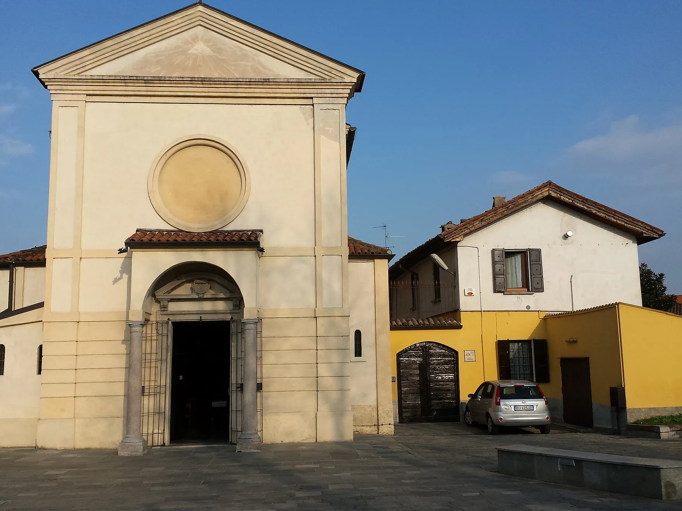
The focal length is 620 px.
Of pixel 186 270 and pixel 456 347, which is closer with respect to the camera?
pixel 186 270

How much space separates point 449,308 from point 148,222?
36.7 feet

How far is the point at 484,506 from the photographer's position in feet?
28.6

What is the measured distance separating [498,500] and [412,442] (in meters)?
6.65

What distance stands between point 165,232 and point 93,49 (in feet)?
16.8

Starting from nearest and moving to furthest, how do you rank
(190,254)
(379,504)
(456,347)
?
1. (379,504)
2. (190,254)
3. (456,347)

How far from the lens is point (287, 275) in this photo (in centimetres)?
1550

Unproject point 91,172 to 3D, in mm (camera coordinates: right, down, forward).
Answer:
(-6200, -2067, 15351)

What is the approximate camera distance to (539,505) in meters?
8.69

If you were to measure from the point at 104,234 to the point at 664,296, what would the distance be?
109 feet

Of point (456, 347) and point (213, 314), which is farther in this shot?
point (456, 347)

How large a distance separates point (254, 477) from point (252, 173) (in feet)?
25.2

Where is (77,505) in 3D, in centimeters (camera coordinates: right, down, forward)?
(-395, 375, 930)

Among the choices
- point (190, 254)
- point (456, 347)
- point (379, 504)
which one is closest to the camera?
point (379, 504)

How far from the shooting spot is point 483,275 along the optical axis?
21146 mm

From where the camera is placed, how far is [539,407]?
56.0 feet

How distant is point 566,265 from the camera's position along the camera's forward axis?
21.6m

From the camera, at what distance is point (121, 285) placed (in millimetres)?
15022

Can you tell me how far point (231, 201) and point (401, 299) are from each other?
1599cm

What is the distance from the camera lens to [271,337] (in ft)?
49.9

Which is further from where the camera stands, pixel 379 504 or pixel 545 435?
pixel 545 435

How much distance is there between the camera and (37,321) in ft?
50.5

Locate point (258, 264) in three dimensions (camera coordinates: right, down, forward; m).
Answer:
(-1.98, 0.22, 14.92)
